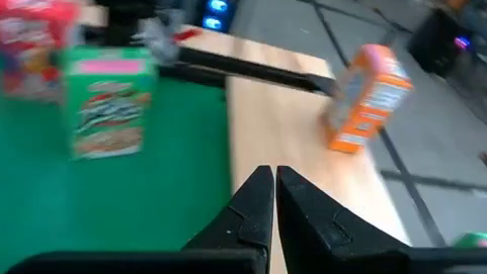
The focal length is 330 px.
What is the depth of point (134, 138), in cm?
36.9
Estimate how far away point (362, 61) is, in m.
0.400
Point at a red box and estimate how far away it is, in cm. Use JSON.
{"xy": [29, 17], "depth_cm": 32.7}
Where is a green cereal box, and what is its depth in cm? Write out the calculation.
Position in the image: (110, 74)
Endpoints: (64, 102), (148, 103)
Apparent span = √((148 − 64)² + (103 − 102)²) = 84 px
True span ≈ 7.6 cm
Depth = focal length × true span / apparent span = 330 × 7.6 / 84 = 29.9 cm
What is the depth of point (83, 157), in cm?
35.9
